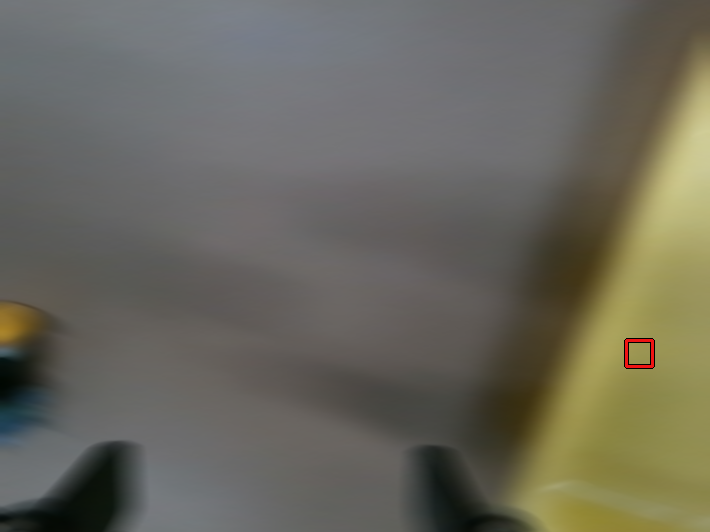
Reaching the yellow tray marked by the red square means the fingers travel 159 mm right, 20 mm up and 56 mm forward.
